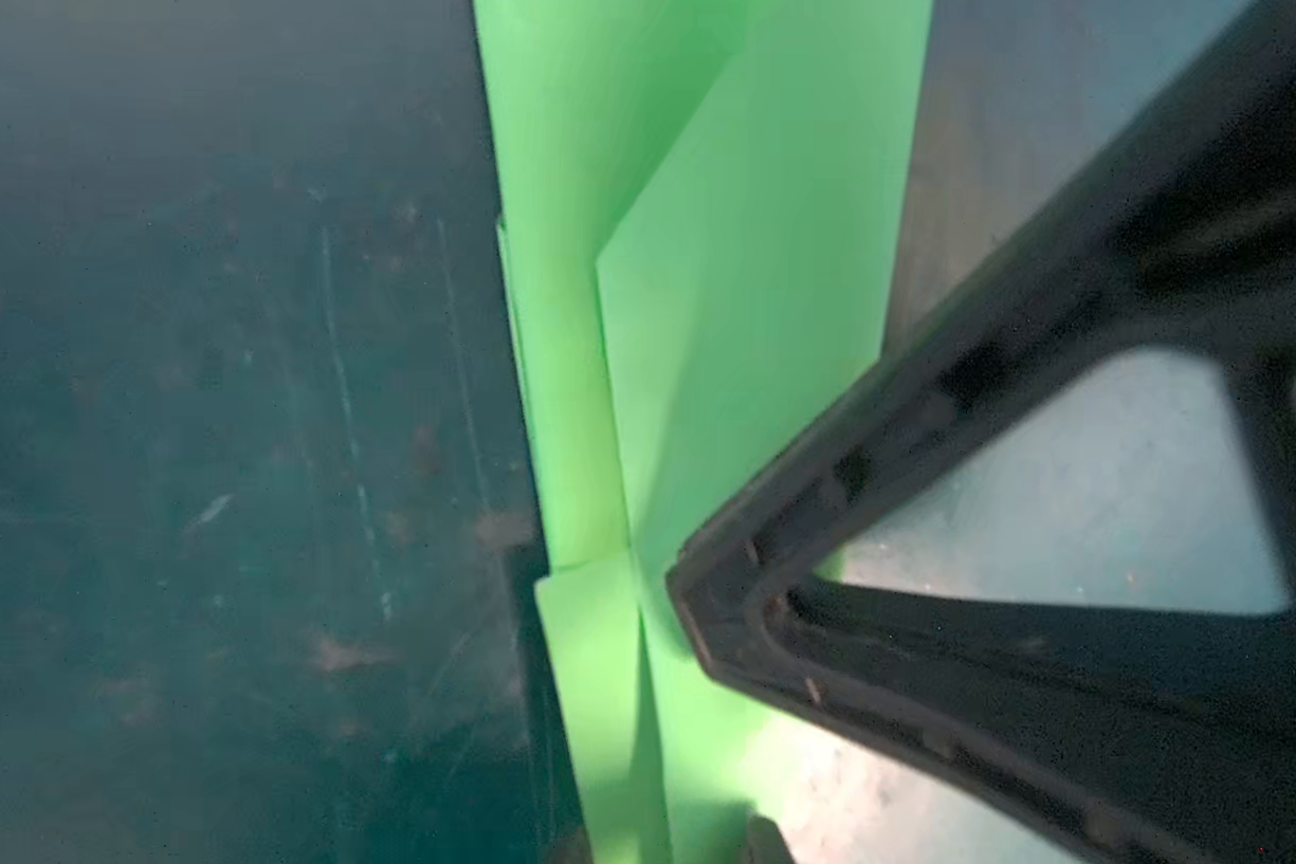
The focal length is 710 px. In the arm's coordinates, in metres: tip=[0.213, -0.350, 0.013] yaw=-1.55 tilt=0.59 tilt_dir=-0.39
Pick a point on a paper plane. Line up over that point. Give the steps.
Paper plane: pixel (685, 77)
Where the gripper would land: (654, 805)
Offset right in the picture: about 0.005 m
Offset up in the picture: about 0.098 m
Picture right, in the arm's axes = (cos(yaw), sin(yaw)) = (cos(-1.55), sin(-1.55)) = (0.021, -1.000)
Picture up, in the arm's axes = (-sin(yaw), cos(yaw)) = (1.000, 0.021)
Move = offset right * picture right + offset up * picture up = 0.005 * (0.021, -1.000) + 0.098 * (1.000, 0.021) = (0.098, -0.003) m
Goal = tip + move = (0.213, -0.350) + (0.098, -0.003) = (0.311, -0.353) m
Distance to move = sqrt(0.098^2 + (-0.003)^2) = 0.098 m
Lined up already (within 0.02 m)? 0.098 >= 0.02, so no
